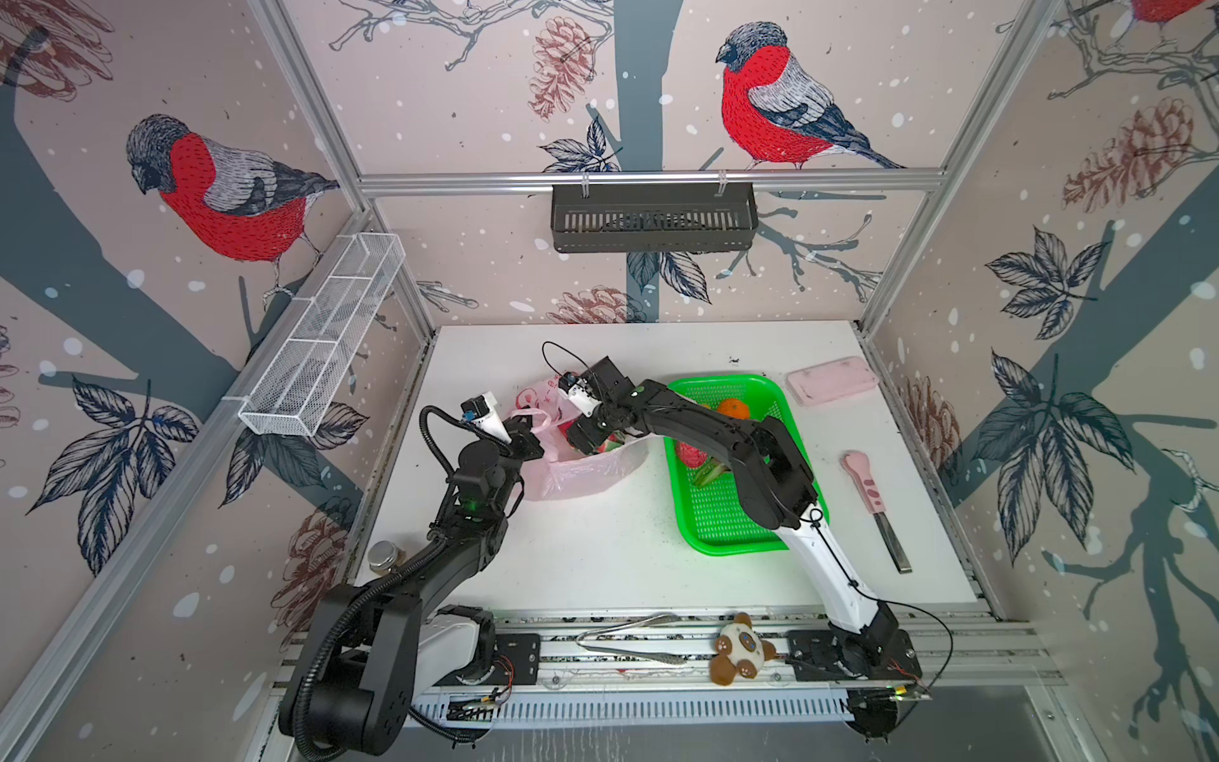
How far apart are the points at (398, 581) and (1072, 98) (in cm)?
113.4
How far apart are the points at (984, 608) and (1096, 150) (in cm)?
75.2
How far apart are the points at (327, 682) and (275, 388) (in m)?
0.46
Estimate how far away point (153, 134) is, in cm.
57.8
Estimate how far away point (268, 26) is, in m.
0.74
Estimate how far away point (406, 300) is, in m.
1.20
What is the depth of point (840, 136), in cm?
93.0
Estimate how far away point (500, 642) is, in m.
0.75
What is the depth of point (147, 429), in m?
0.56
